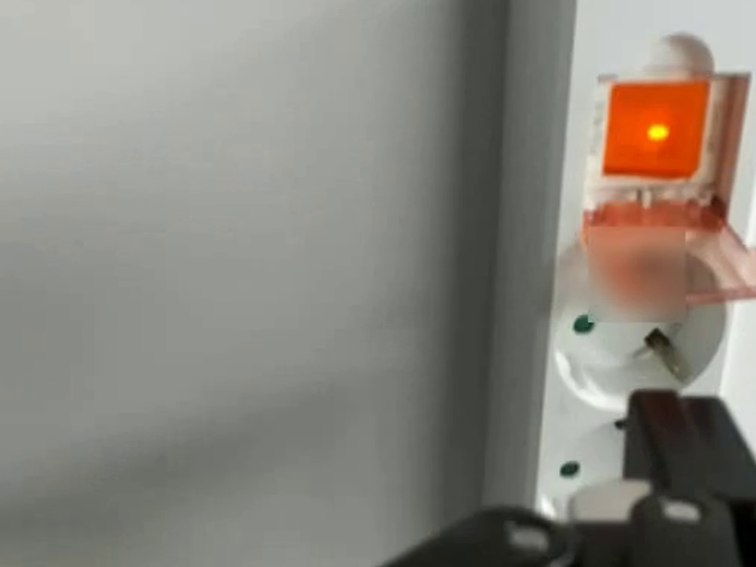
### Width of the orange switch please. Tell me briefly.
Best guess: 21 millimetres.

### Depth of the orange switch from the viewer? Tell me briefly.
Roughly 235 millimetres from the viewpoint.

